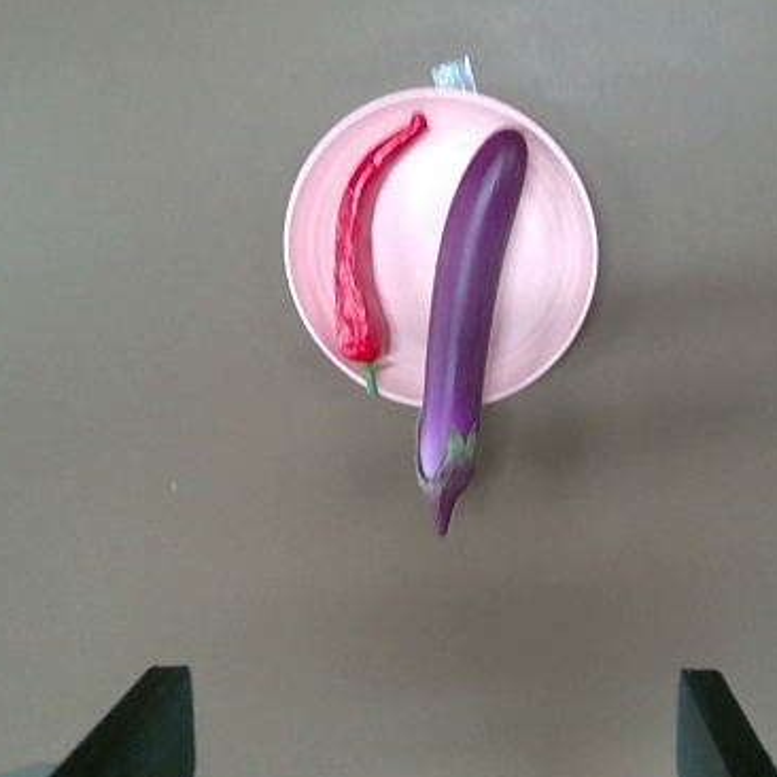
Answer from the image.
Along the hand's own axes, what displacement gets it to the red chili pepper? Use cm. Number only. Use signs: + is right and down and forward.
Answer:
-7.1, -6.2, +36.8
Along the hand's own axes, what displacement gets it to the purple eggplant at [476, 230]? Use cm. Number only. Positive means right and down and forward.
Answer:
+0.1, -12.0, +33.5
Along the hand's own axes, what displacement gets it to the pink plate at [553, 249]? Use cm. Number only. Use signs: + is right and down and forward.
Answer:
+4.9, -11.1, +36.6
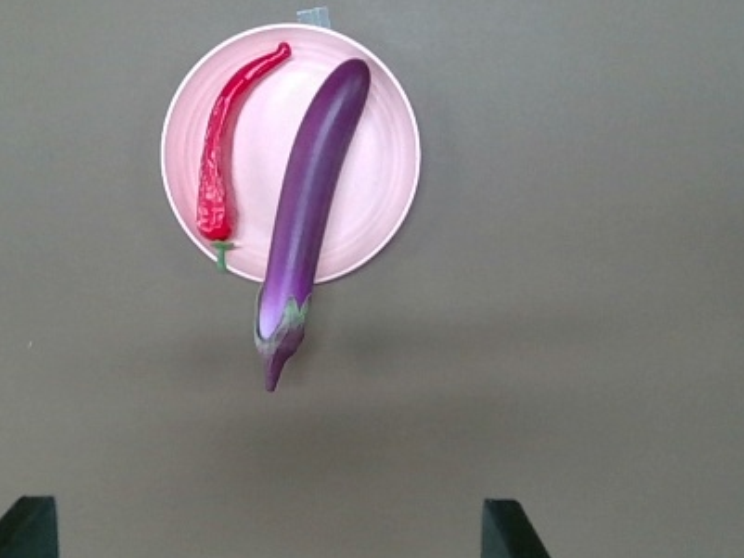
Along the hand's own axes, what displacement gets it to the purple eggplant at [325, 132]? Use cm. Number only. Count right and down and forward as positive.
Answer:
+1.6, -11.1, +36.9
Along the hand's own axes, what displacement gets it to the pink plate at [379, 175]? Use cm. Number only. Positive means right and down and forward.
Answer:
+5.7, -8.0, +39.9
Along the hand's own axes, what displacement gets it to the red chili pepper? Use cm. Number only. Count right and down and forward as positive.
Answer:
-6.9, -6.2, +39.0
